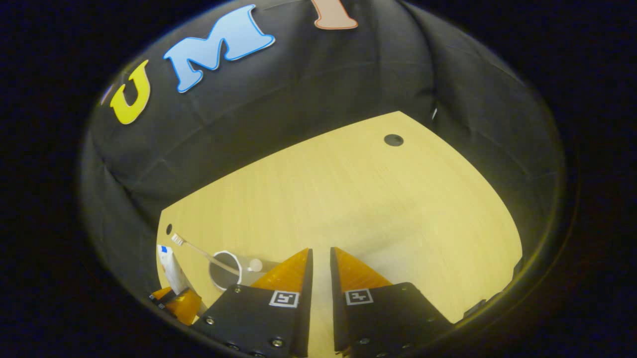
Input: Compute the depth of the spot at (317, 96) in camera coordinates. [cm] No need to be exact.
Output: 48 cm
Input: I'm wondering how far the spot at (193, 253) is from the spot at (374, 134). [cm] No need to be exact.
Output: 70 cm
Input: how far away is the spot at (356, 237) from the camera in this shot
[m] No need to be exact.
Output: 0.29 m
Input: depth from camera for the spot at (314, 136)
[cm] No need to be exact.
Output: 61 cm
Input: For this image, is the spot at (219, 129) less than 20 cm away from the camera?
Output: no
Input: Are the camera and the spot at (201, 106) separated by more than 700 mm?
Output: no
